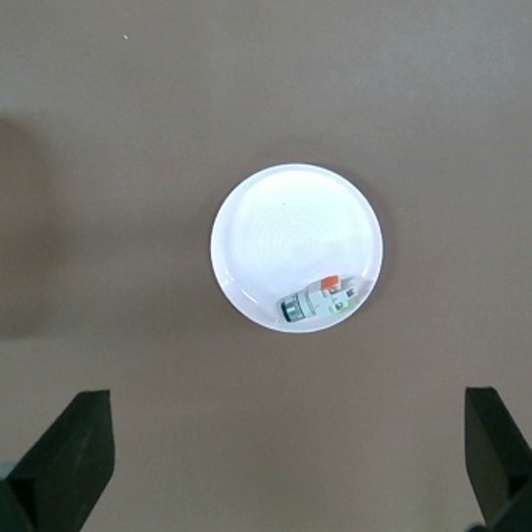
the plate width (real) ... 0.18 metres
